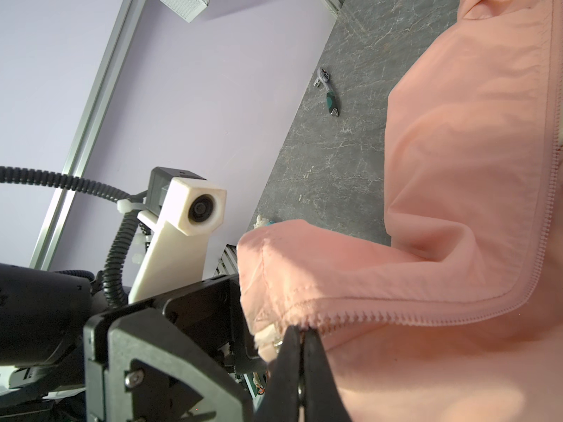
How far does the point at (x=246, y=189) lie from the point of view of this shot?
Approx. 67.9 centimetres.
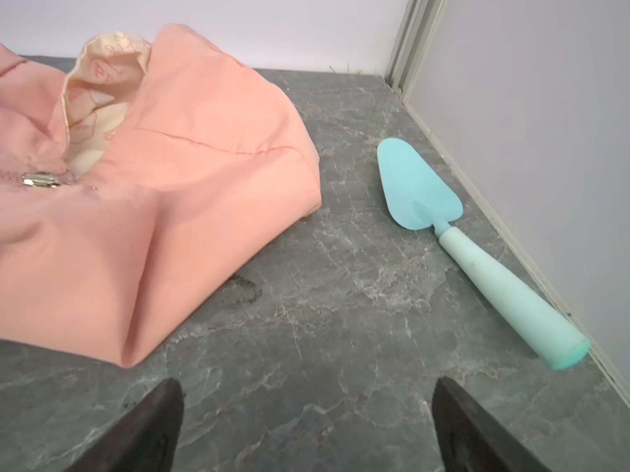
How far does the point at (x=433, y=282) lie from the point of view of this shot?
Approx. 21.7 centimetres.
